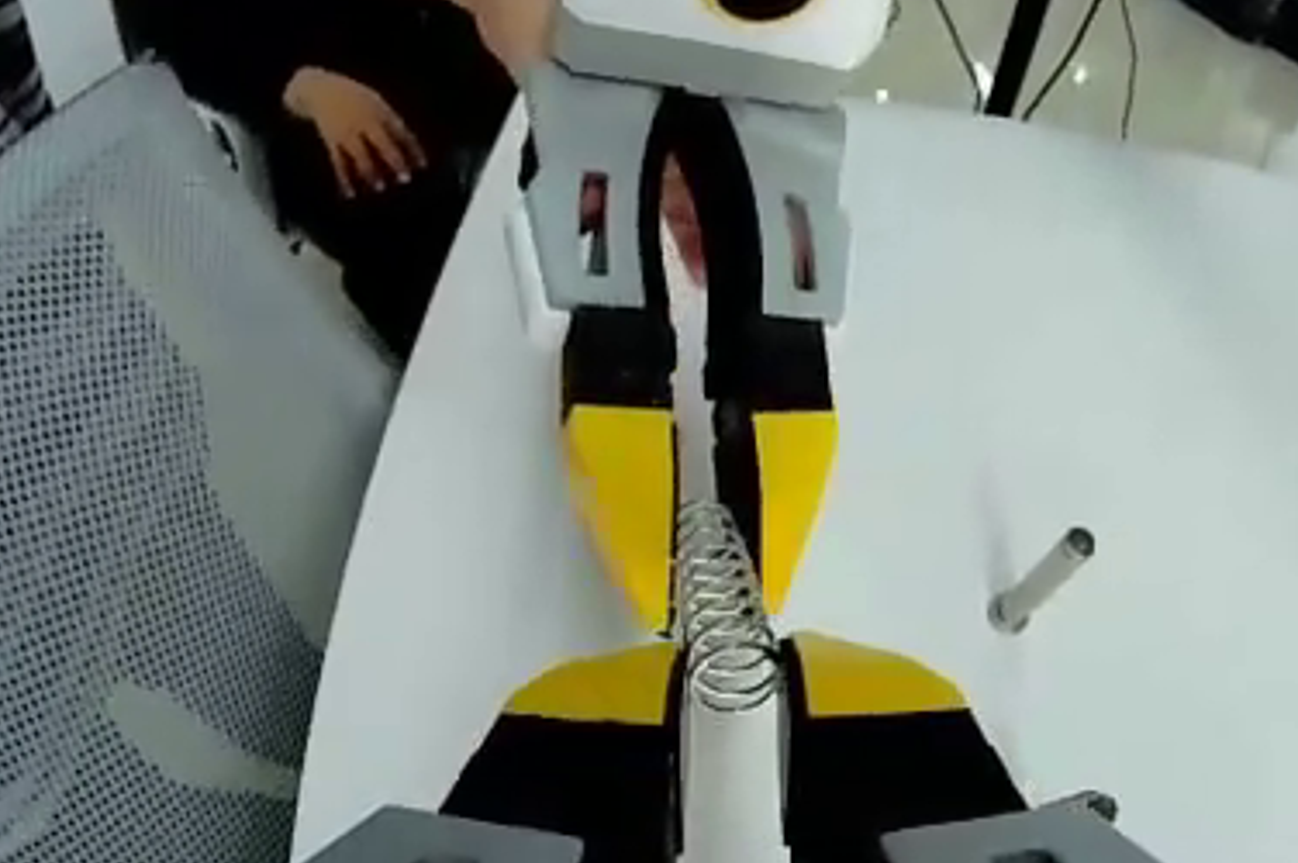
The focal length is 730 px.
- farther item, the spring at (x=723, y=629) vs the metal pin at (x=1013, y=612): metal pin
